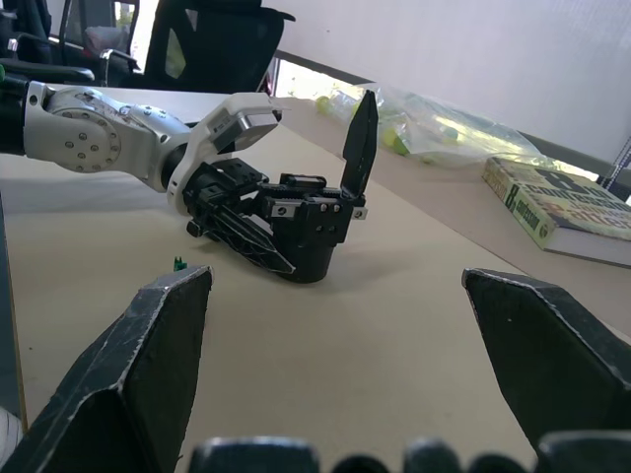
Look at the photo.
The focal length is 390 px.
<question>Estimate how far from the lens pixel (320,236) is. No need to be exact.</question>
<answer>11 inches</answer>
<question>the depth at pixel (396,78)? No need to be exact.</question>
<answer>39 inches</answer>
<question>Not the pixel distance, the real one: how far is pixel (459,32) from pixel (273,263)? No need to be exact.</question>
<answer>33 inches</answer>
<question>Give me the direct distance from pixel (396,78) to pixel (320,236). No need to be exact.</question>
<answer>34 inches</answer>
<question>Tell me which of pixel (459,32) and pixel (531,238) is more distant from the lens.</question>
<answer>pixel (459,32)</answer>
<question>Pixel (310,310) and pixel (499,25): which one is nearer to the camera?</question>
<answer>pixel (310,310)</answer>
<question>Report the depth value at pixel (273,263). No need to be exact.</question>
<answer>11 inches</answer>
